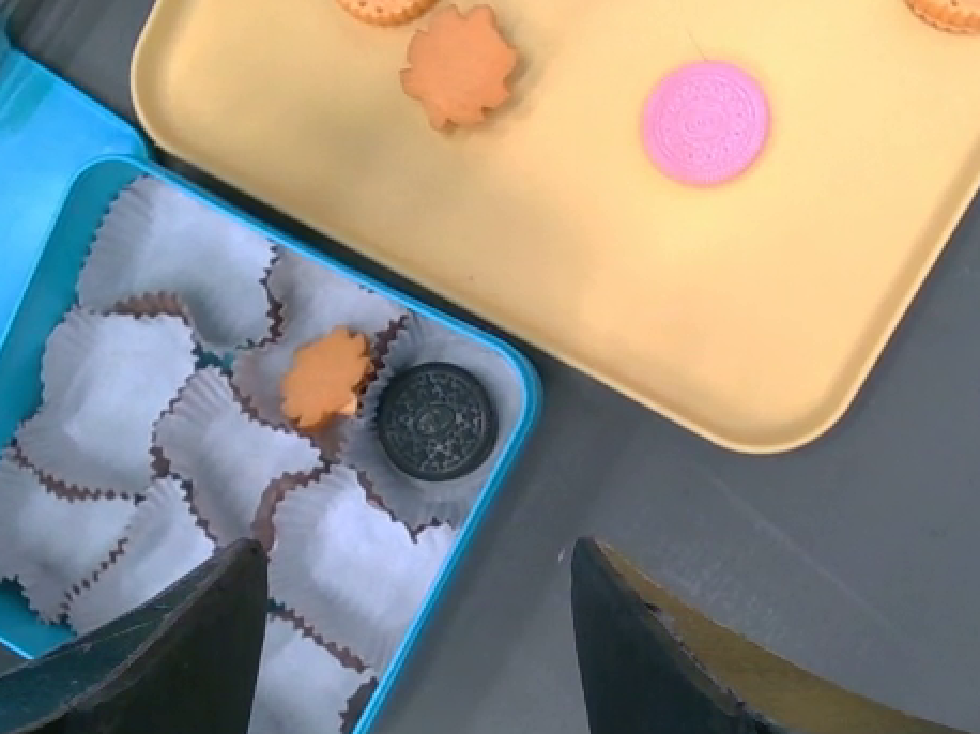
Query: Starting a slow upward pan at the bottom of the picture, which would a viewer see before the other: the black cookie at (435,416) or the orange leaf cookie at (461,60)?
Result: The black cookie.
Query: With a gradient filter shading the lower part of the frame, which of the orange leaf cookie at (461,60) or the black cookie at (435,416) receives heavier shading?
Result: The black cookie.
